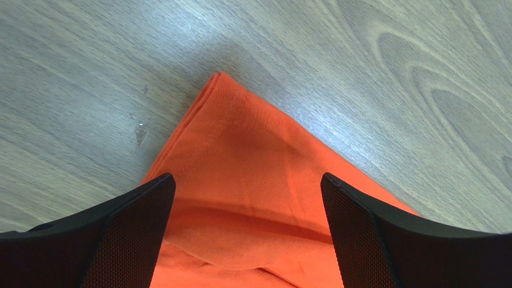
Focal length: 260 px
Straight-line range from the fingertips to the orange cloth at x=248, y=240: 0.057 meters.
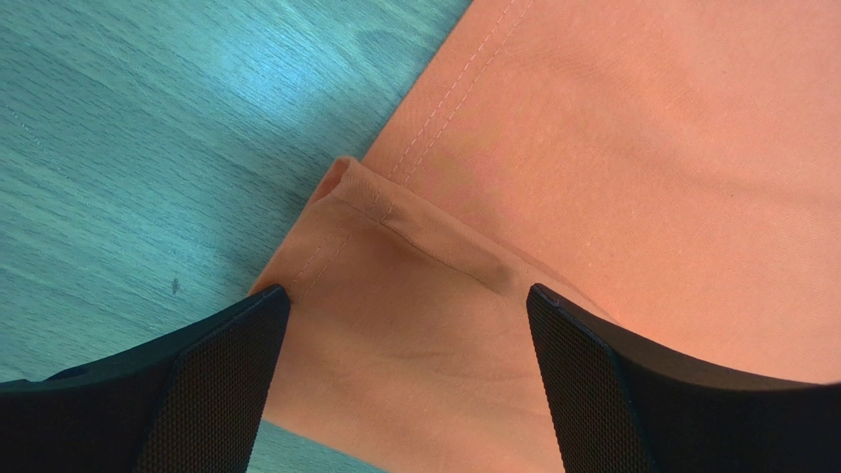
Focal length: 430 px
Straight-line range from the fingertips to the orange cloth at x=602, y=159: 0.097 meters.
